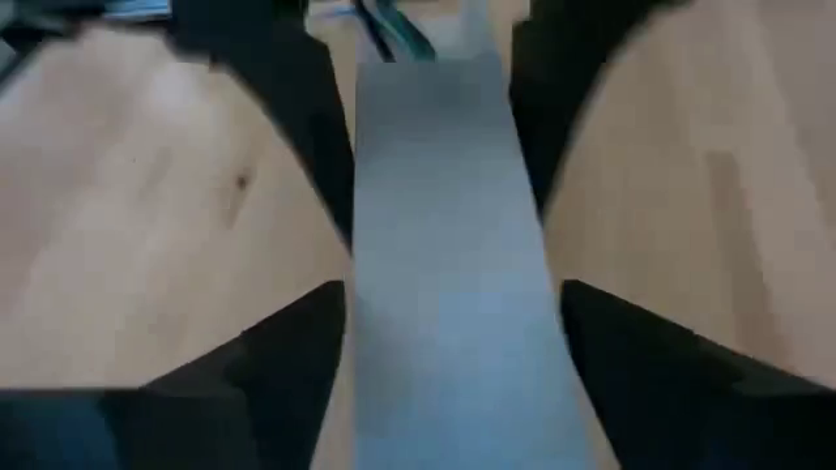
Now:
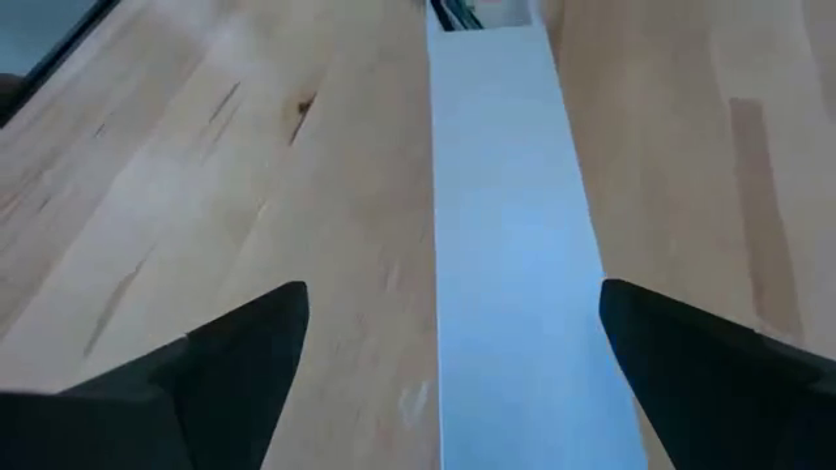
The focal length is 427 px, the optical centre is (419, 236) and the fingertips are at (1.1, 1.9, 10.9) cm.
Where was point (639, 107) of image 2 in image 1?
[610, 164]
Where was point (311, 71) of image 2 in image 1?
[248, 148]
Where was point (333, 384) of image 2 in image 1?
out of view
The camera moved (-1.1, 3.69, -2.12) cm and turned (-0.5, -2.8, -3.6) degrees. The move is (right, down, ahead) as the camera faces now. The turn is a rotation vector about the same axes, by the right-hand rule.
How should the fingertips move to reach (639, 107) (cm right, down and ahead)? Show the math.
Same point in image 1: (610, 164)
Lens distortion: small
Without the rotation = (610, 164) rotated by (0.5, 2.8, 3.6) degrees = (640, 172)
Parallax in y = 172 - 107 = 65 px
Pixels from centre = 172 - 236 = -64 px
Depth = (focal length · move down - pixels from centre · move ahead) / parallax = (427 · 3.69 - (-64) · (-2.12)) / 65 = (1575.63 - 135.68) / 65 = 1439.95 / 65 = 22.2 cm
Right of the camera ≈ 11.6 cm
Down from the camera ≈ -6.8 cm
Offset = (right, down, depth) - fingertips = (11.6, -6.8, 22.2) - (1.1, 1.9, 10.9) = (10.5, -8.7, 11.3) cm
Between the fingers? no
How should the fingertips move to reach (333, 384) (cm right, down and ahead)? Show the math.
Same point in image 1: out of view, so can't triangulate
Estimated depth ≈ 16.8 cm
Right of the camera = (x - centre x) · depth / focal length = (333 - 419) · 16.8 / 427 = -3.4 cm
Down from the camera = (y - centre y) · depth / focal length = (384 - 236) · 16.8 / 427 = 5.8 cm
Offset = (right, down, depth) - fingertips = (-3.4, 5.8, 16.8) - (1.1, 1.9, 10.9) = (-4.5, 3.9, 5.9) cm
Between the fingers? no
